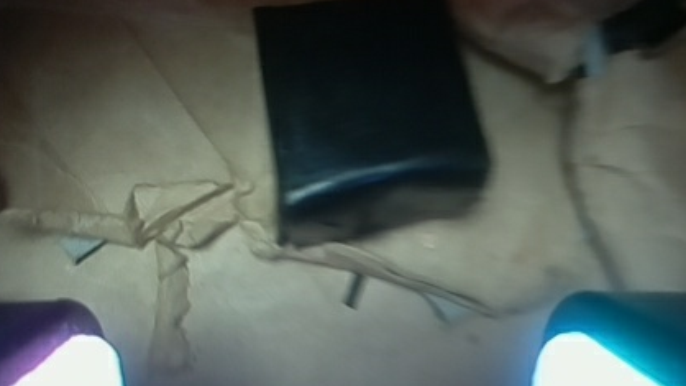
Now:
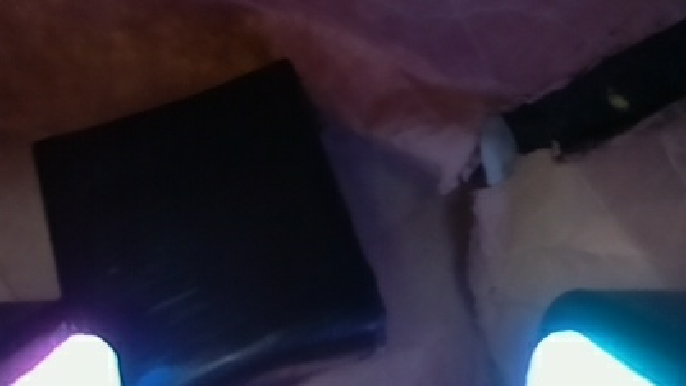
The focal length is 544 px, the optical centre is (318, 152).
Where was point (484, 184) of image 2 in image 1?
[585, 76]
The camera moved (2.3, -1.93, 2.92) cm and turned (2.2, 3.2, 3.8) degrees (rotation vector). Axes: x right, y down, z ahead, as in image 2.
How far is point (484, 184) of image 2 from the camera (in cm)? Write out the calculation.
In image 1: (585, 76)
Lens distortion: small
Corrected for the turn = (585, 76) rotated by (-2.2, -3.2, -3.8) degrees = (542, 83)
Disparity in y = 83 - 184 = -101 px
Pixels from centre = 83 - 152 = -69 px
Depth = (focal length × move down - pixels from centre × move ahead) / disparity = (544 × (-1.93) - (-69) × 2.92) / (-101) = (-1049.92 - (-201.48)) / (-101) = -848.44 / (-101) = 8.4 cm
